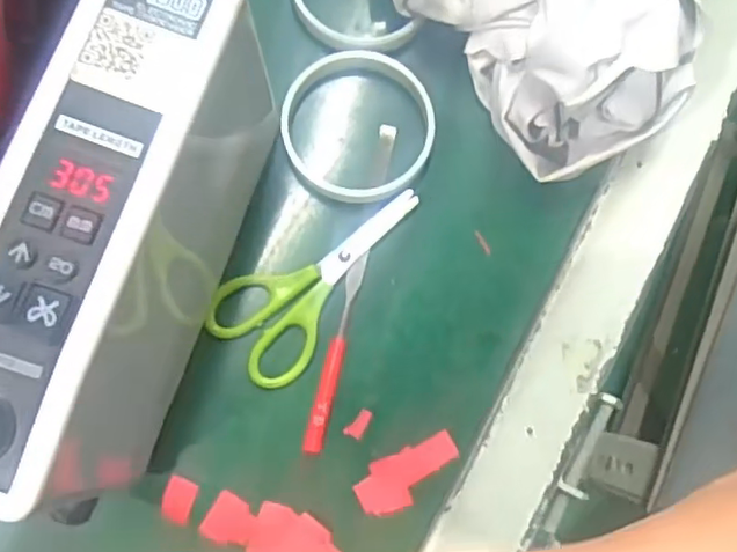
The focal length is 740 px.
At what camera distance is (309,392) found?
39.5 cm

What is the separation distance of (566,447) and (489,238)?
0.404 ft

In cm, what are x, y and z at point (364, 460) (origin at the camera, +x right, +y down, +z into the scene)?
(-0.2, 9.8, 39.7)

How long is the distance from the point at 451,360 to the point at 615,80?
0.17 meters

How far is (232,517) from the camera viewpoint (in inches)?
15.52

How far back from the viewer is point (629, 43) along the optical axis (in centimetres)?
35.1

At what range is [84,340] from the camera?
256mm

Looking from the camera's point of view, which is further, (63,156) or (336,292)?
(336,292)

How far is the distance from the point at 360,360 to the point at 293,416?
46mm

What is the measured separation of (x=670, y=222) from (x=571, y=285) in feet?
0.23

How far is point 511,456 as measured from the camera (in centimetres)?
39.8

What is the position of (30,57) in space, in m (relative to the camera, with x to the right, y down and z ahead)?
(-0.123, -0.080, 0.279)

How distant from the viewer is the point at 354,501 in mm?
394

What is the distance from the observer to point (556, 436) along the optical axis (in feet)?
1.31

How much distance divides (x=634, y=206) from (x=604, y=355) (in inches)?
3.49

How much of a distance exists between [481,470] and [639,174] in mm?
192

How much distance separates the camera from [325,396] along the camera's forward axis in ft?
1.30

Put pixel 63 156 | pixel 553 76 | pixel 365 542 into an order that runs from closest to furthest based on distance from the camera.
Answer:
pixel 63 156
pixel 553 76
pixel 365 542

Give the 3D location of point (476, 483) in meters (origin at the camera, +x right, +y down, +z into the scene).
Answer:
(0.058, 0.111, 0.396)

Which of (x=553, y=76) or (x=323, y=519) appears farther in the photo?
(x=323, y=519)

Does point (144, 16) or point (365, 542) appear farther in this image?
point (365, 542)

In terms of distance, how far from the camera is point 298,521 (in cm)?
38.8

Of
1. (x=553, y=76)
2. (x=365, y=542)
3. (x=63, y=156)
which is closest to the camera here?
(x=63, y=156)
